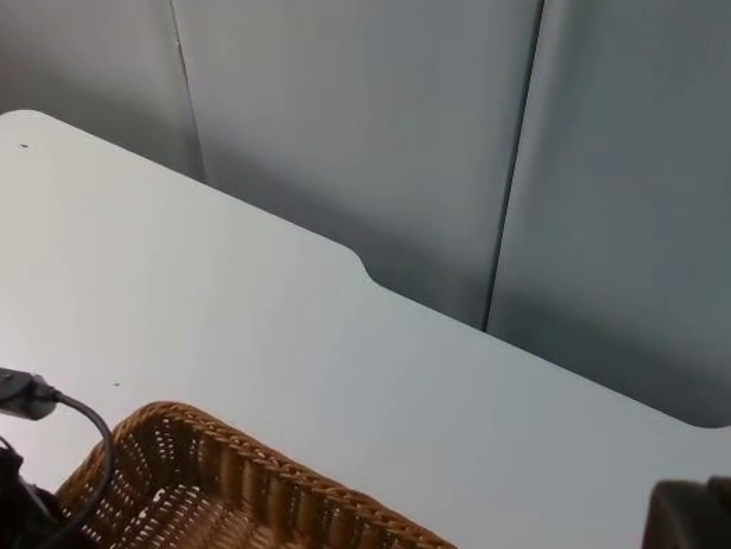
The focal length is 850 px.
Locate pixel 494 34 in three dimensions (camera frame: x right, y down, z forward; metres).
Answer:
(0.104, -0.193, 0.694)

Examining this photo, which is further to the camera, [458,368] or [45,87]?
[45,87]

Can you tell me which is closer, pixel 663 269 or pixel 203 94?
pixel 663 269

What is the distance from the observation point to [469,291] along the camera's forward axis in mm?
927

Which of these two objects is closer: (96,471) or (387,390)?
(96,471)

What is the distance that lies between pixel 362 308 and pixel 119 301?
0.798 feet

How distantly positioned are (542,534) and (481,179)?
1.075ft

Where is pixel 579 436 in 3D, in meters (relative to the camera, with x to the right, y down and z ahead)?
(0.193, 0.147, 0.759)

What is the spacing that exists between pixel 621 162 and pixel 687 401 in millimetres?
286

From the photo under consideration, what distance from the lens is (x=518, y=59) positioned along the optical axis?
696mm

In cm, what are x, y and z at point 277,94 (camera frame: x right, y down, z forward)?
(-9.1, -18.8, 89.9)

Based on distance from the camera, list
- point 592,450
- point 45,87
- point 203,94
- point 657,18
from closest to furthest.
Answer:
1. point 657,18
2. point 592,450
3. point 203,94
4. point 45,87

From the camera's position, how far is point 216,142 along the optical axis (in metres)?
1.019

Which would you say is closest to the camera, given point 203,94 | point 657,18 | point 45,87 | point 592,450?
point 657,18

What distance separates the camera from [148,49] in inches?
38.51

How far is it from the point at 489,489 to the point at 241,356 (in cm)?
26.5

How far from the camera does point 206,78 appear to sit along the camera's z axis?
951mm

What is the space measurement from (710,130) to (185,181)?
1.899 feet

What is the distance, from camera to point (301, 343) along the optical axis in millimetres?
825

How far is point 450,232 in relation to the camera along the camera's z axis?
882 mm

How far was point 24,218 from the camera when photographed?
36.80 inches

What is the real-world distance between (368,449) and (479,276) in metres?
0.249

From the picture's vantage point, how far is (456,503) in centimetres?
71.0
